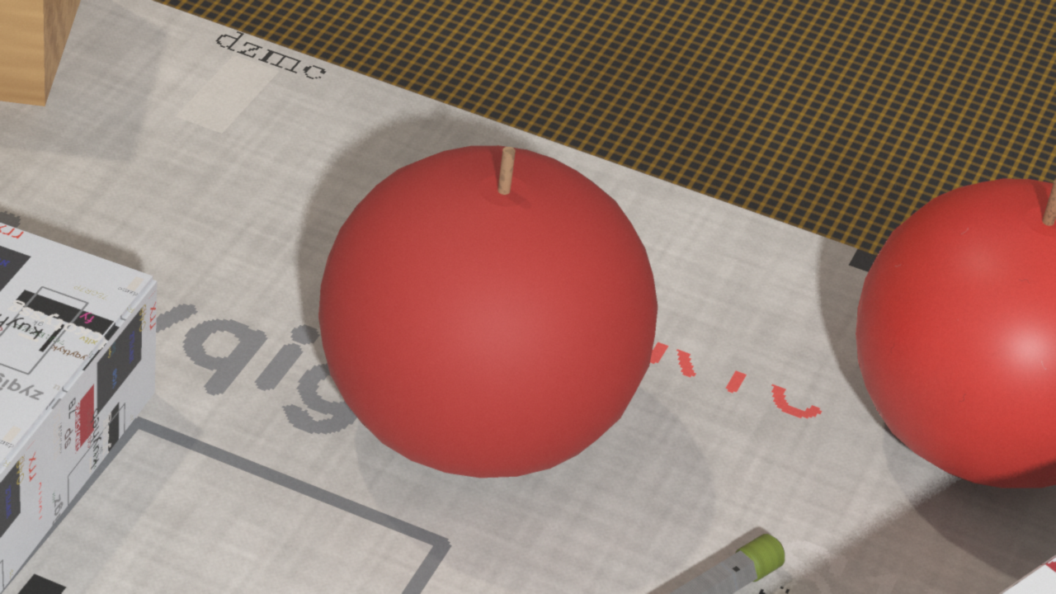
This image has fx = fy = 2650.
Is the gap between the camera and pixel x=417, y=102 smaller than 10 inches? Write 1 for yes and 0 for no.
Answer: 0
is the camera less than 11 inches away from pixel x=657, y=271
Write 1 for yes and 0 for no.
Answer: 0
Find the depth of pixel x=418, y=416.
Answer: The camera is separated from pixel x=418, y=416 by 20.7 inches.
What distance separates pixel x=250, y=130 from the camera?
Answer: Along the camera's viewing axis, pixel x=250, y=130 is 25.3 inches out.
